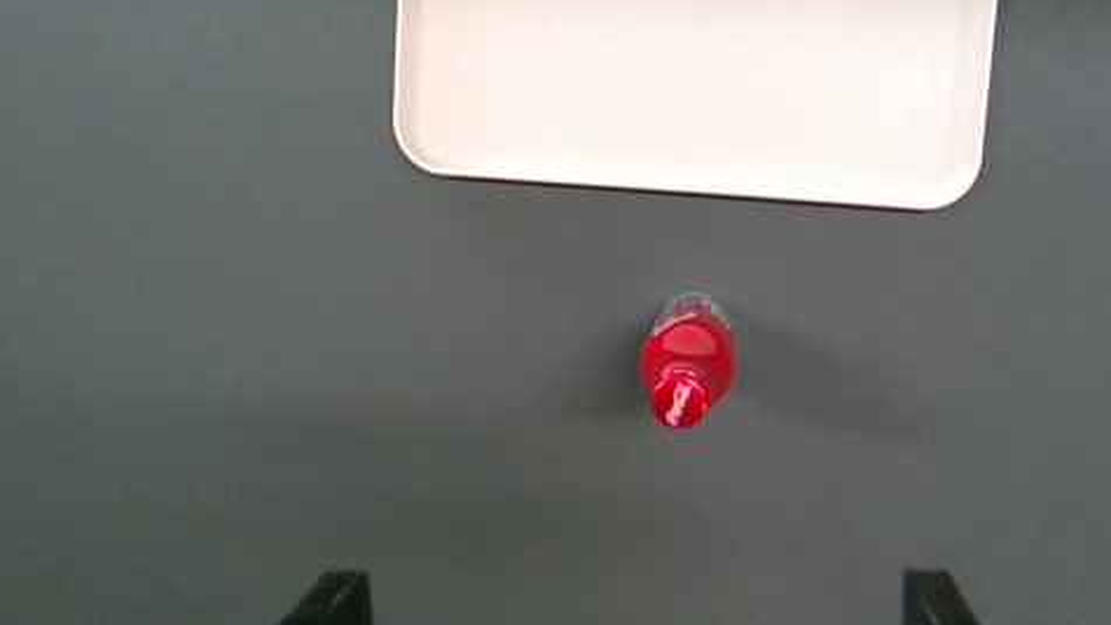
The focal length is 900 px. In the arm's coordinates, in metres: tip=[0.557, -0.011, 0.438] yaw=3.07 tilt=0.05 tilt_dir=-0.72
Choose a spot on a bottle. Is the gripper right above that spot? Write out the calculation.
Bottle: pixel (691, 345)
Spot straight below the gripper: (696, 304)
Offset right in the picture: about -0.001 m
Offset up in the picture: about -0.013 m
Picture right, in the arm's axes = (cos(yaw), sin(yaw)) = (cos(3.07), sin(3.07)) = (-0.997, 0.072)
Picture up, in the arm's axes = (-sin(yaw), cos(yaw)) = (-0.072, -0.997)
Move = offset right * picture right + offset up * picture up = -0.001 * (-0.997, 0.072) + (-0.013) * (-0.072, -0.997) = (0.002, 0.013) m
Target = tip + move = (0.557, -0.011) + (0.002, 0.013) = (0.559, 0.002) m
Length of the move = sqrt(0.002^2 + 0.013^2) = 0.013 m
Lined up (within 0.02 m)? 0.013 < 0.02, so yes
